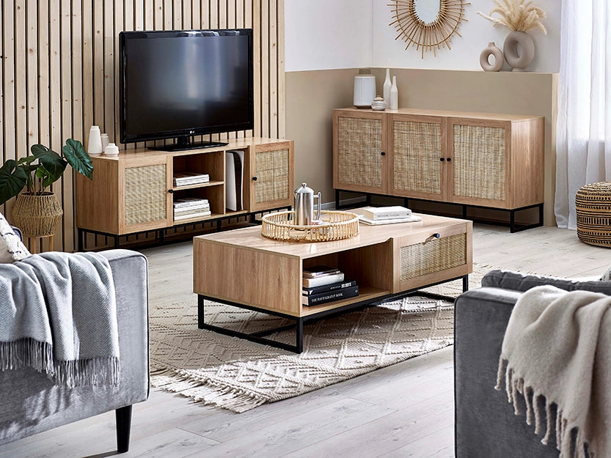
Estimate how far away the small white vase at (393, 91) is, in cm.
773.0
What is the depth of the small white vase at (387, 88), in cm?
777.0
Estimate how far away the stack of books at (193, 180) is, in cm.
635.5
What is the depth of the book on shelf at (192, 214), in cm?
635.9
